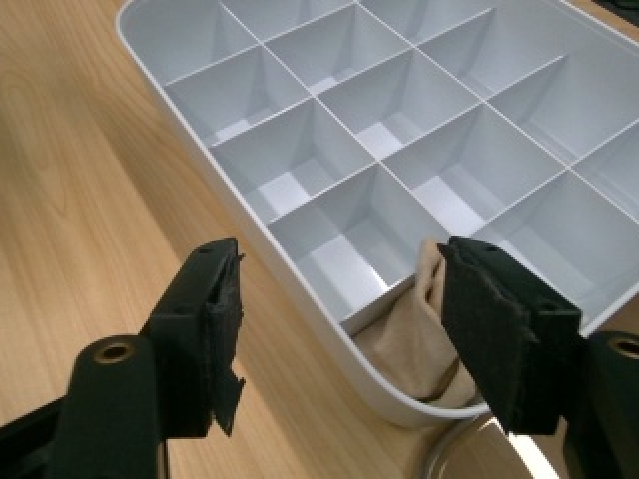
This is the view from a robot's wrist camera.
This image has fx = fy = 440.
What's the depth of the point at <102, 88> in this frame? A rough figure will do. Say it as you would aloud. fourteen inches
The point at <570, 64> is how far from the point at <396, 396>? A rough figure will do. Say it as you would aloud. ten inches
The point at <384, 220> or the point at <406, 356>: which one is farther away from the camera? the point at <384, 220>
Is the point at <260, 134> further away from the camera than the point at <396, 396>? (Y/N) Y
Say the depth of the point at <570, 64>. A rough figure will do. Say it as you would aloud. eleven inches
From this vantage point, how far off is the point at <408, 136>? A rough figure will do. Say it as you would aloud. twelve inches
